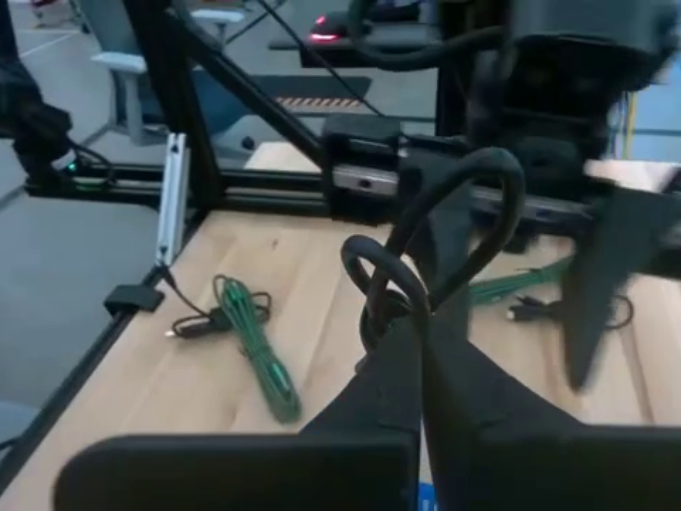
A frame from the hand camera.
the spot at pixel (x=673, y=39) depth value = 149 millimeters
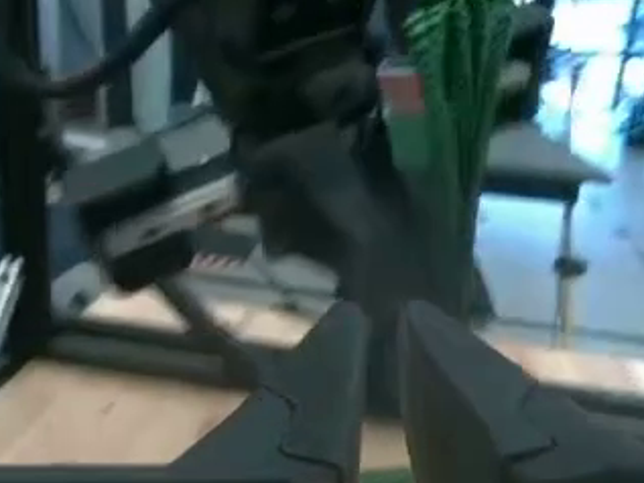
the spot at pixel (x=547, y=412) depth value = 68 millimeters
